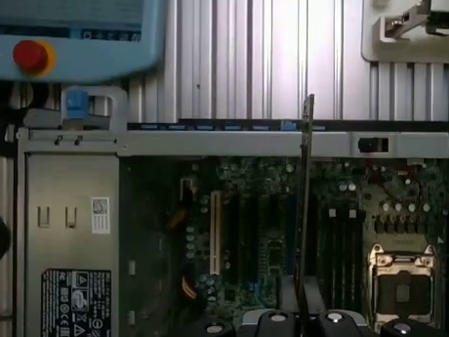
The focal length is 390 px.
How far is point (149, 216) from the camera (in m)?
0.326
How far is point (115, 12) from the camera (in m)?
0.403
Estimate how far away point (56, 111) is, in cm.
29.8
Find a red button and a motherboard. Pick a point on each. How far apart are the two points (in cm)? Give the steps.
Red button: at (28, 53), depth ≈ 38.2 cm
Motherboard: at (208, 224), depth ≈ 41.0 cm
Gap across the image ≈ 25.0 cm
Depth gap = 41.0 - 38.2 = 2.8 cm
Distance = √(gap across the image² + depth gap²) = √(25.0² + 2.8²) = 25.2 cm
